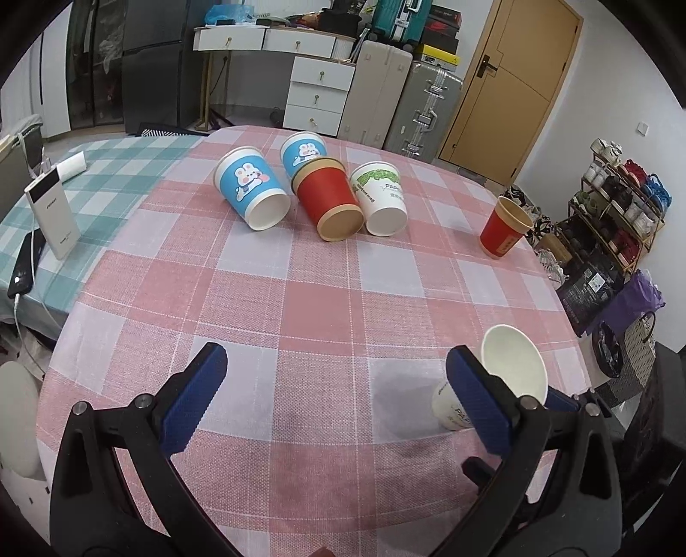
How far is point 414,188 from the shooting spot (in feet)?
1.700

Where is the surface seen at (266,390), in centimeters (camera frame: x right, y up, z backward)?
(-5.9, -9.8, -20.0)

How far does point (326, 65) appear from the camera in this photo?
1529mm

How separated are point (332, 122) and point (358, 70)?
498mm

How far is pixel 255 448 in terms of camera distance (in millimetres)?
165

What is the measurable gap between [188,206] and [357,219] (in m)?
0.237

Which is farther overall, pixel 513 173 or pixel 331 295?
pixel 513 173

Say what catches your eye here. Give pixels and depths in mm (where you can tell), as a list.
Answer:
- red cup [504, 229]: 392 mm
- white power bank [52, 210]

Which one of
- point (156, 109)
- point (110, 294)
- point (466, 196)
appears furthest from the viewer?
point (156, 109)

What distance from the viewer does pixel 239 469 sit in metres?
0.149

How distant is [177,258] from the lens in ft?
0.857

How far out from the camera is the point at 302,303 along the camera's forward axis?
267 millimetres

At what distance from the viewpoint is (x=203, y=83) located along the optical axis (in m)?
1.582

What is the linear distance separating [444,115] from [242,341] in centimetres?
224.4

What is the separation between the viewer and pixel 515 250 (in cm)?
48.0

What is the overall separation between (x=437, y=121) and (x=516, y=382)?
7.193 ft

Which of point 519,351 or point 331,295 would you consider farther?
point 331,295

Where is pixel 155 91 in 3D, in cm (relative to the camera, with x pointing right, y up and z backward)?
(-138.1, 138.9, -127.9)
